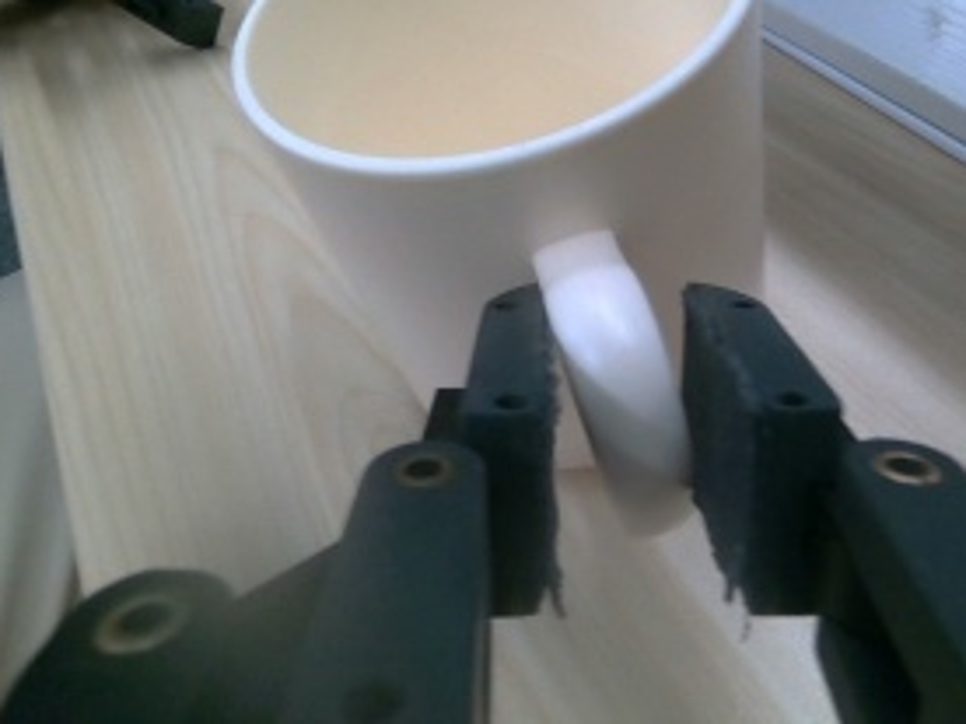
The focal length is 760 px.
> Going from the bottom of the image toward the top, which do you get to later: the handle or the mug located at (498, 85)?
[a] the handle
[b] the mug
b
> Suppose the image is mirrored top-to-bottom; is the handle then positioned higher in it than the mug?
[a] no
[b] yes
b
